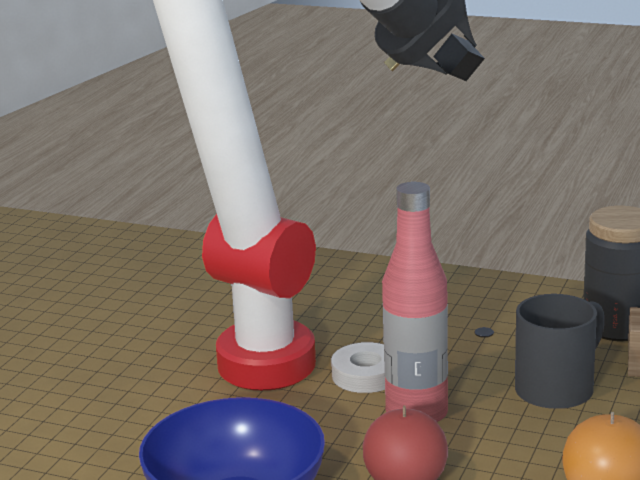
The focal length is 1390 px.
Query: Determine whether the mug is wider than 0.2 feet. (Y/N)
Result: Y
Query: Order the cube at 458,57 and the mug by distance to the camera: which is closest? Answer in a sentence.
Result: The mug is nearer.
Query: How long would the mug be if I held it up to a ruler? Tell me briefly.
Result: Estimated 0.4 feet.
